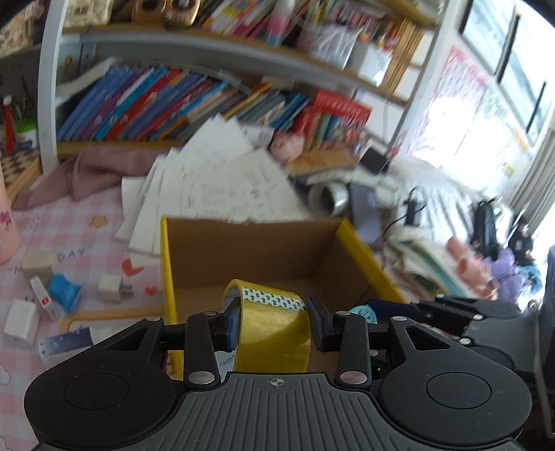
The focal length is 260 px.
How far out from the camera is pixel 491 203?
1359 millimetres

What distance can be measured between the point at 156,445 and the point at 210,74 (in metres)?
0.650

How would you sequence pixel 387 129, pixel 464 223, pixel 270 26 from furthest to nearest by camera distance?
pixel 464 223 → pixel 387 129 → pixel 270 26

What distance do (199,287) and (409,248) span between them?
0.437 m

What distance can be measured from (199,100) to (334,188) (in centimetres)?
38.2

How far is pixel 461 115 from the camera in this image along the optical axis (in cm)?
111.5

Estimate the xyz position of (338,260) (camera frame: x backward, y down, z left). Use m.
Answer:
(-0.361, 0.030, -0.084)

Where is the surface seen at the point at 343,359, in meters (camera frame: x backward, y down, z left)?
(-0.069, 0.035, -0.019)

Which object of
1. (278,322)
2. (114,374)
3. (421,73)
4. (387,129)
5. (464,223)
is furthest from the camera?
(464,223)

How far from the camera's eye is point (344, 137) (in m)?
0.683

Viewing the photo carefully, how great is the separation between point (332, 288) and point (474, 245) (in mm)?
1585

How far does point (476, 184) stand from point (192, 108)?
2.104 meters

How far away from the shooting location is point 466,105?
3.521ft

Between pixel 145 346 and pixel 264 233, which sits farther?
pixel 264 233

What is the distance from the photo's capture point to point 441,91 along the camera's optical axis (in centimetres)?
96.9

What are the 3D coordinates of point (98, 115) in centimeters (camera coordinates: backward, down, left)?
(-45.5, -29.6, 43.1)

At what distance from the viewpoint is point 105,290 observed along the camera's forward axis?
0.849 ft

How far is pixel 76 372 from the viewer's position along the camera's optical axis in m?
0.050

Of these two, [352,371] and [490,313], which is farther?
[490,313]

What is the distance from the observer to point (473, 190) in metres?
1.428

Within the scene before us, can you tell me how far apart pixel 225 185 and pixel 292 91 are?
1.179 ft

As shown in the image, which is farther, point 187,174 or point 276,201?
point 276,201

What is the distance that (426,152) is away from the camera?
3.988 feet
